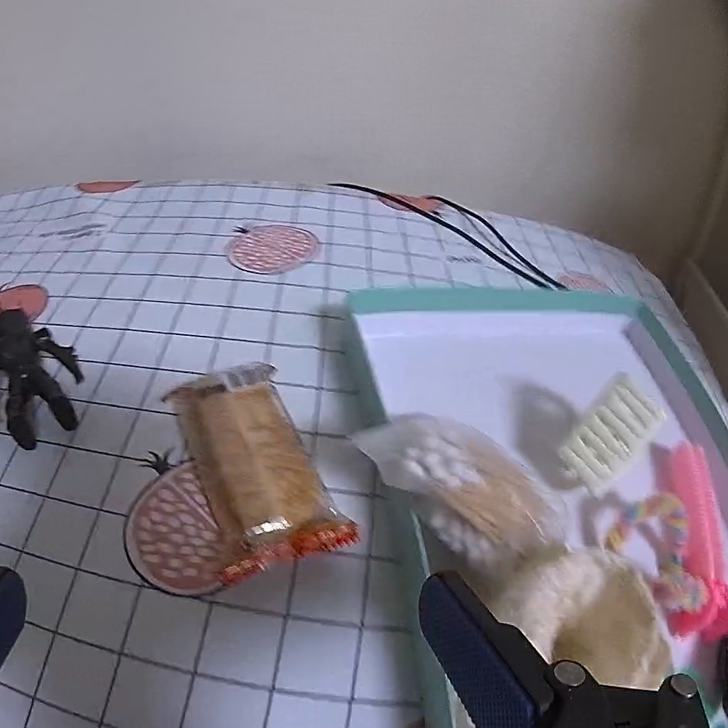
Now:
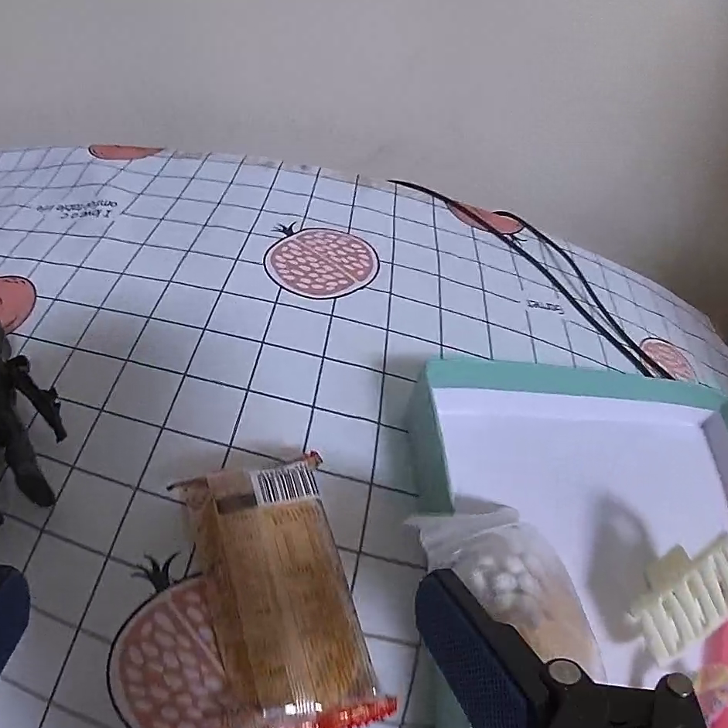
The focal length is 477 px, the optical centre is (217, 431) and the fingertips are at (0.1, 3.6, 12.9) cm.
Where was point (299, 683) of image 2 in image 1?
[270, 505]
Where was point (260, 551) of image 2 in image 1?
[231, 418]
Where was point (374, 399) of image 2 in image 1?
[317, 334]
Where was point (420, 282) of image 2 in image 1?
[354, 254]
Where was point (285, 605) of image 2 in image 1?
[253, 450]
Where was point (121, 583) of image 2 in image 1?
[132, 472]
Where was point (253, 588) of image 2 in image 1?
[227, 441]
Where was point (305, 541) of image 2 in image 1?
[265, 410]
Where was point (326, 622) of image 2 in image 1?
[288, 460]
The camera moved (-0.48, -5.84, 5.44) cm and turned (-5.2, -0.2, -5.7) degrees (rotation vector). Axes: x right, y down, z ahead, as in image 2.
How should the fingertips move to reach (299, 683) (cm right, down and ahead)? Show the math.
In image 1: (270, 505)
Lens distortion: too large to triangulate
Depth by eye: about 12.0 cm
Right of the camera: about 2.3 cm
Down from the camera: about 7.1 cm
From the fingertips = (right, down, depth) - fingertips = (2.3, 7.1, 12.0) - (0.1, 3.6, 12.9) = (2.2, 3.5, -0.9) cm
Between the fingers? no
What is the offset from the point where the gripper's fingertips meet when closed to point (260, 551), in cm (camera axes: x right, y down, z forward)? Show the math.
In image 1: (231, 418)
Lens distortion: small
Without the rotation = (231, 418) rotated by (5.2, 0.2, 5.7) degrees = (236, 376)
Parallax in y = 376 - 551 = -175 px
Pixels from centre = 376 - 431 = -55 px
Depth = (focal length * move down - pixels from centre * move ahead) / parallax = (477 * (-5.84) - (-55) * 5.44) / (-175) = (-2785.68 - (-299.2)) / (-175) = -2486.48 / (-175) = 14.2 cm
Right of the camera = (x - centre x) * depth / focal length = (260 - 217) * 14.2 / 477 = 1.3 cm
Down from the camera = (y - centre y) * depth / focal length = (551 - 431) * 14.2 / 477 = 3.6 cm
From the fingertips = (right, down, depth) - fingertips = (1.3, 3.6, 14.2) - (0.1, 3.6, 12.9) = (1.2, 0.0, 1.3) cm
Between the fingers? maybe
